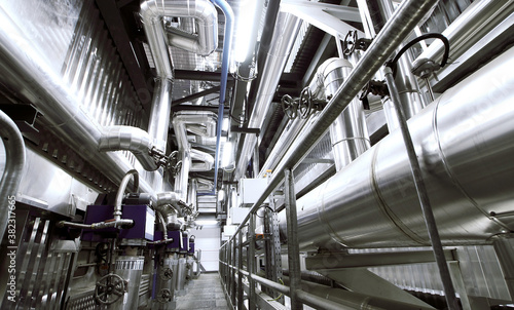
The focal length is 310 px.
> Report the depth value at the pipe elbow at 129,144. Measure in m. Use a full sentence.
The camera sees the pipe elbow at 129,144 at a depth of 3.107 m.
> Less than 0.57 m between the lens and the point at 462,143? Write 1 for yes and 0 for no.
0
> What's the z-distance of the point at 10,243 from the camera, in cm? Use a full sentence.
The point at 10,243 appears at a camera distance of 244.2 cm.
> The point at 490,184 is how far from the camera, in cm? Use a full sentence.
The point at 490,184 has a depth from the camera of 102.9 cm.
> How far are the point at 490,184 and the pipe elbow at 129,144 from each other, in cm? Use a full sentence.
In the real scene, the point at 490,184 and the pipe elbow at 129,144 are separated by 294.8 cm, point to point.
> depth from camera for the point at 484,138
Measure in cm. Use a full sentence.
From the lens, the point at 484,138 is about 101.4 cm away.
